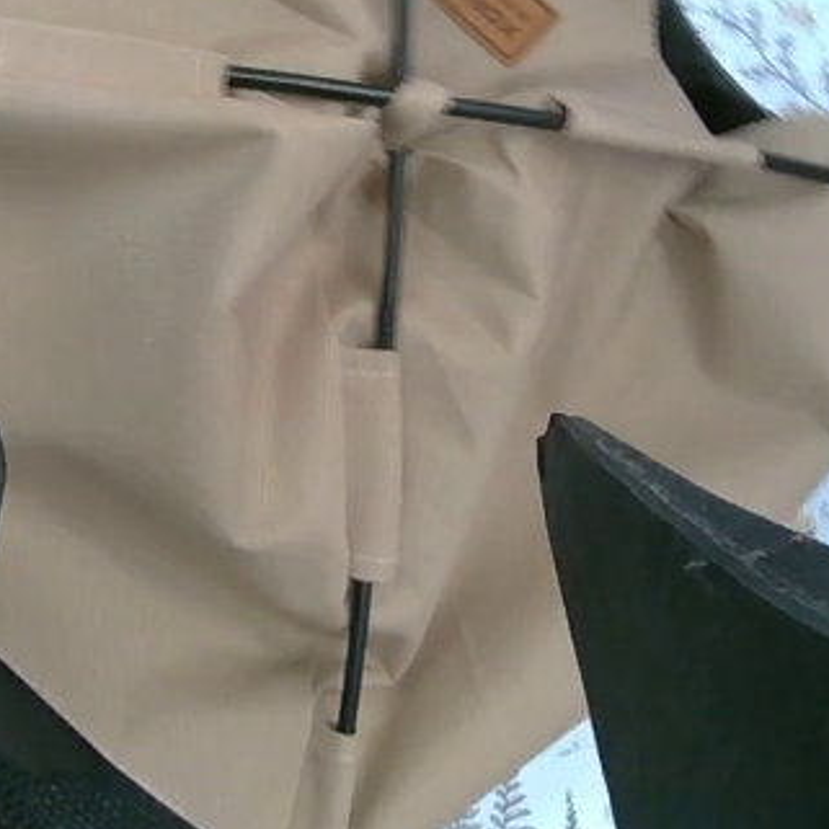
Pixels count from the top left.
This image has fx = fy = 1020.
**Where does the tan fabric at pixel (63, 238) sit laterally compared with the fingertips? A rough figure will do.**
0.06 m left

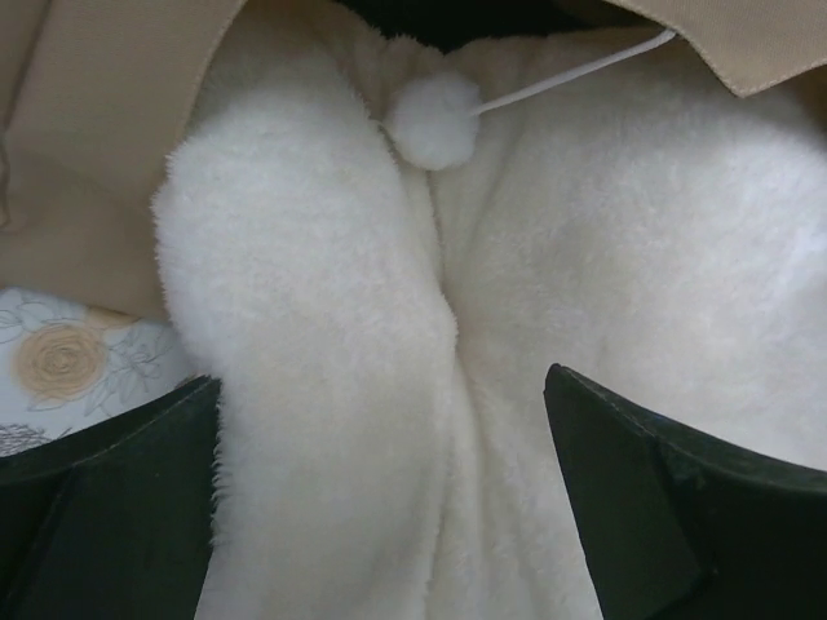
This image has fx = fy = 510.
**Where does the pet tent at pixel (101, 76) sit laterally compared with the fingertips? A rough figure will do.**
0.09 m left

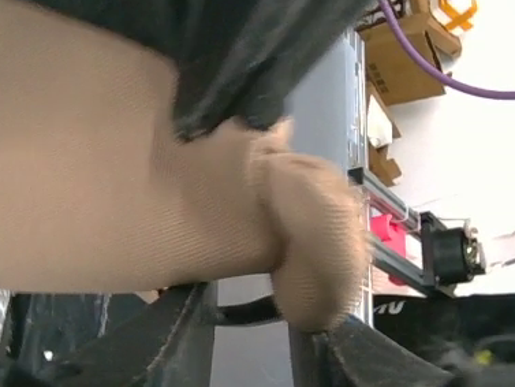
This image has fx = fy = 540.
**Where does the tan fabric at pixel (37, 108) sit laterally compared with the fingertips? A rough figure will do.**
0.04 m left

